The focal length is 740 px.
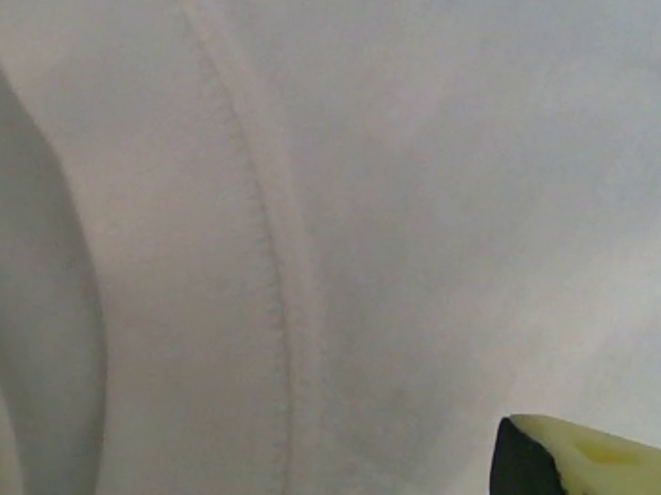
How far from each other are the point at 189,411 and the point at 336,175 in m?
0.04

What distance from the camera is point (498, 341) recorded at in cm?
11.6

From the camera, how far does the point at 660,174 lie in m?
0.12

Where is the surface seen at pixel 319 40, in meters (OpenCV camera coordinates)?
(-0.002, -0.028, 0.099)

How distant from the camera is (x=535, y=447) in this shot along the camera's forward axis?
0.289 feet

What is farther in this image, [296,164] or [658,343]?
[658,343]

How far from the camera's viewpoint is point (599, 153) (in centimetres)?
11.7

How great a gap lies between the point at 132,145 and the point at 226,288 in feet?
0.07

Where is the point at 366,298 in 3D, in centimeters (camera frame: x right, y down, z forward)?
(0.5, 0.7, 10.7)

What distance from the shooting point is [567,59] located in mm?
113

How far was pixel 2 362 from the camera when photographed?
9.0 centimetres

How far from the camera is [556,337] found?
4.68 inches

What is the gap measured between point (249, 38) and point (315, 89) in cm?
1.1

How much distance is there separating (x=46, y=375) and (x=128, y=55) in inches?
1.67

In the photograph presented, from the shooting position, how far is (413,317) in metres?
0.11

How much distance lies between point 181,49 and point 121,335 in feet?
0.12

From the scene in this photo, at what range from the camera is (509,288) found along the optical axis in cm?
11.5

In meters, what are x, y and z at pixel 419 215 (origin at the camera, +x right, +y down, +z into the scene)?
(0.012, -0.005, 0.108)
